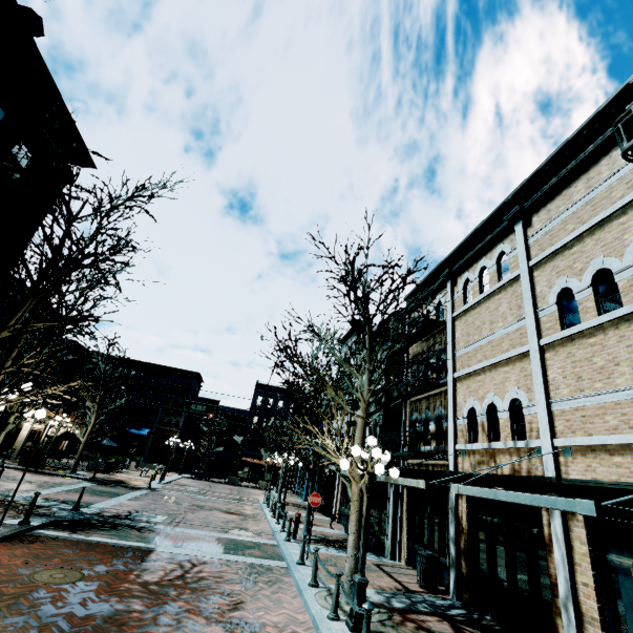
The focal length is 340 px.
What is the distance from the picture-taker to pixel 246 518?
1857 centimetres

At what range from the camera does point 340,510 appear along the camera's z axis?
71.0 ft

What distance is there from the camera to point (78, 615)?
5985 mm

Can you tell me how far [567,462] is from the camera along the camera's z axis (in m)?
7.51

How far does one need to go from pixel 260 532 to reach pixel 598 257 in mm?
16300

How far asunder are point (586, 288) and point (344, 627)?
915cm

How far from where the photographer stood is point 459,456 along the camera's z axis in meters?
11.3

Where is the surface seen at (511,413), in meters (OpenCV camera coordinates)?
(5.56, 2.74, 9.53)

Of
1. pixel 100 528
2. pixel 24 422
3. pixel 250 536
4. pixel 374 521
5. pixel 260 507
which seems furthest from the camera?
pixel 24 422

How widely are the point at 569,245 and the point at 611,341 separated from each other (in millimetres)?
2921

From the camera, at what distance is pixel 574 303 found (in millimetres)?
8389

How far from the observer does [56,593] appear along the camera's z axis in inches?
261

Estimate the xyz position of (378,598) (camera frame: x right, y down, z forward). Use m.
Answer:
(1.62, 7.34, 8.85)

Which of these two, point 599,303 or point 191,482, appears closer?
point 599,303

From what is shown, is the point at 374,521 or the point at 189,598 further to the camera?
the point at 374,521

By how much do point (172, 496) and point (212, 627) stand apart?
18.5 meters

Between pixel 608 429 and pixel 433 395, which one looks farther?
pixel 433 395

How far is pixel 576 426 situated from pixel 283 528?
13153mm

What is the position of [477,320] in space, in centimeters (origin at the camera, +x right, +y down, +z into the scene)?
(576, 14, 1198)

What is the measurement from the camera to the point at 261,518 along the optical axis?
19432 mm

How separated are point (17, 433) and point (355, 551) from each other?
41337 mm

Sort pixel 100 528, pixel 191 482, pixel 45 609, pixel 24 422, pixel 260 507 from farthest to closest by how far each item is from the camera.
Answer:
pixel 191 482
pixel 24 422
pixel 260 507
pixel 100 528
pixel 45 609

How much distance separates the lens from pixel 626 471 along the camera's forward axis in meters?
6.33
